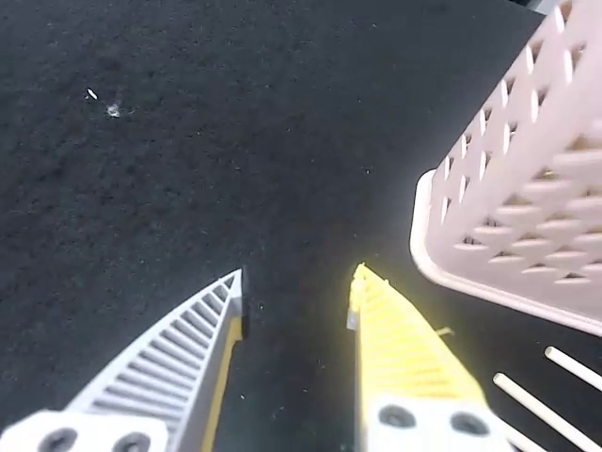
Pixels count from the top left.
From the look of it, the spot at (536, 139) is 13.4 centimetres from the camera.
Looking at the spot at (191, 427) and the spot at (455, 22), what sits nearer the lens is the spot at (191, 427).
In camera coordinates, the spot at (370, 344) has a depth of 10.2 centimetres.
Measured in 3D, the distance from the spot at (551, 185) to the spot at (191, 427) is 12.5 centimetres.
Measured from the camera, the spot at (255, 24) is 27.4 centimetres away.
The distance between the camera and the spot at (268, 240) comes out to 20.0 centimetres.
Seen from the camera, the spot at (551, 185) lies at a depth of 13.6 centimetres.
